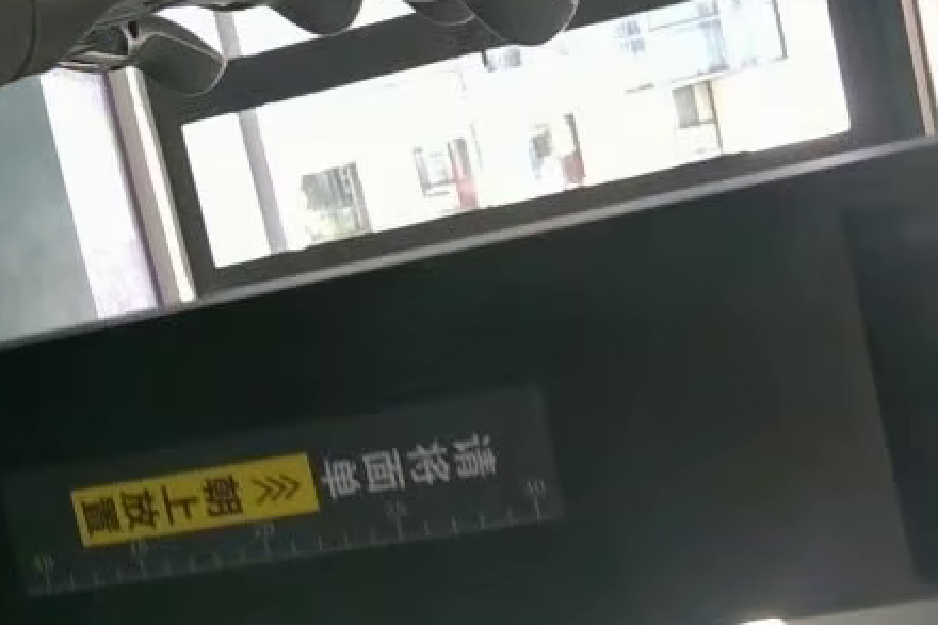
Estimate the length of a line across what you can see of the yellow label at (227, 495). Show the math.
Real size ≈ 9.5 cm
Endpoints: (76, 519), (312, 482)
Size in pixels = √((312 - 76)² + (519 - 482)²) = 239 px
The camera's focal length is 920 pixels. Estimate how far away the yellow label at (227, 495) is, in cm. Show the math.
Distance = focal length × real size / size in pixels = 920 × 9.5 / 239 = 36.6 cm
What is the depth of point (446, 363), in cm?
32.7
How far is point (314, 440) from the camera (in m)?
0.338
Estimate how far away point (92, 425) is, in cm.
35.3
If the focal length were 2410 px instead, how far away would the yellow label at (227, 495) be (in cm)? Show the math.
Distance = focal length × real size / size in pixels = 2410 × 9.5 / 239 = 95.8 cm
